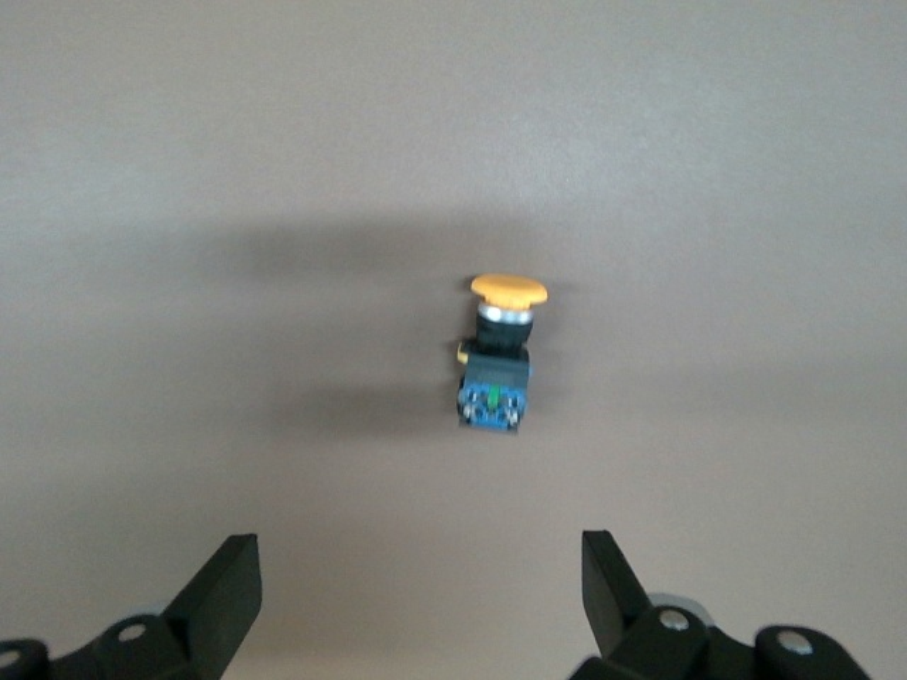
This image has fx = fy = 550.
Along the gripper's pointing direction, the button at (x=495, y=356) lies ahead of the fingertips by 12.9cm.
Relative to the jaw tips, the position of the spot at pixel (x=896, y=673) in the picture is lower.
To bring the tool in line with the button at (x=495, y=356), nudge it right.
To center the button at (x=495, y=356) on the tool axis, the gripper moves 3.2cm right and 3.8cm up.
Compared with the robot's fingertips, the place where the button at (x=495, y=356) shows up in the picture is higher.
